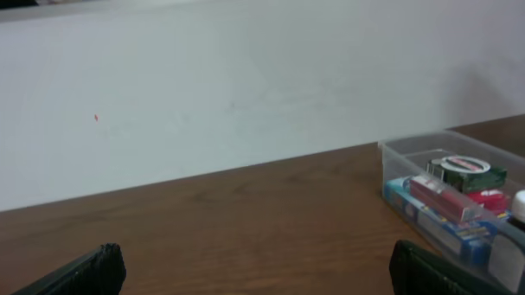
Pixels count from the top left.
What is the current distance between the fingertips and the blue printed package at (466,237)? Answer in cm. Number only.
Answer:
35.4
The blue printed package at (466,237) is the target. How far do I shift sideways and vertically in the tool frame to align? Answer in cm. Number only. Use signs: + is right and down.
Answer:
25.8, 15.9
